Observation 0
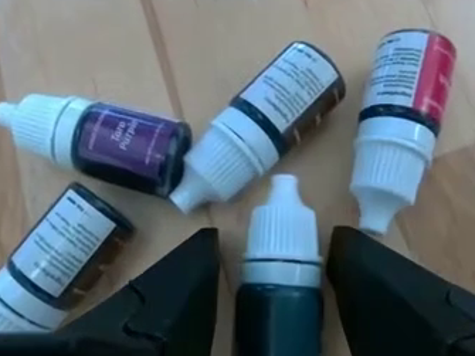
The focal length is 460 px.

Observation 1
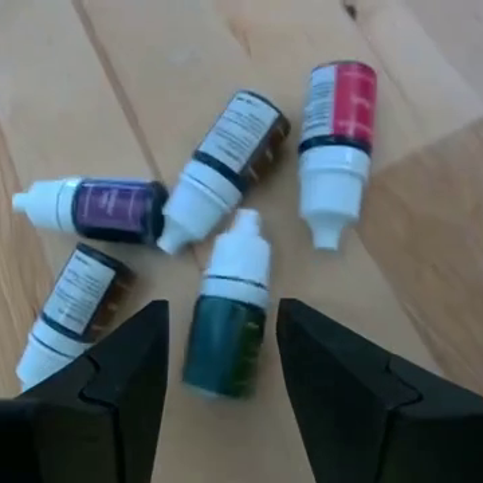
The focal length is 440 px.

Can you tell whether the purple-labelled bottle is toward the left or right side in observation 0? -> left
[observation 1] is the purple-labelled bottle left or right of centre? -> left
